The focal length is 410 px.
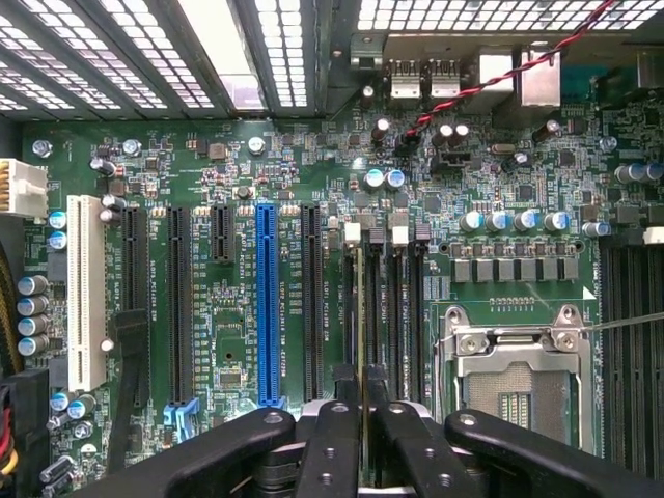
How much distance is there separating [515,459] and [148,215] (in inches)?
6.94

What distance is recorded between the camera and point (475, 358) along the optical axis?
19.1cm

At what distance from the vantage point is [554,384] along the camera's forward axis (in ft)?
0.639

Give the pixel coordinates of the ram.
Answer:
(360, 332)

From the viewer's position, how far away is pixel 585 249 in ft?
0.652

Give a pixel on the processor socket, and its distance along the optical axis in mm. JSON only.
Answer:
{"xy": [514, 385], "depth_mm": 194}

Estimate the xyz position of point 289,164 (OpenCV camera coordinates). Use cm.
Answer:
(-2.0, -4.3, 19.6)

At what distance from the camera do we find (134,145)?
0.631 feet

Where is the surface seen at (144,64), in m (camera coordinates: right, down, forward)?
(-0.065, -0.066, 0.141)

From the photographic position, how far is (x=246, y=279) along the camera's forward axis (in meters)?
0.194

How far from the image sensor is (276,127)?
0.196m

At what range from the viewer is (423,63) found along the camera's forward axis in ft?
0.597

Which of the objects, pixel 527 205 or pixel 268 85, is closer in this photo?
pixel 268 85

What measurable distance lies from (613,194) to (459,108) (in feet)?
0.290

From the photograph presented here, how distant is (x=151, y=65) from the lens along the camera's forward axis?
14.2 centimetres

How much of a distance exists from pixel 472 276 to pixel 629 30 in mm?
118

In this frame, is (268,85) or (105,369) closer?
(268,85)

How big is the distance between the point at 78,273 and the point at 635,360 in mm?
264
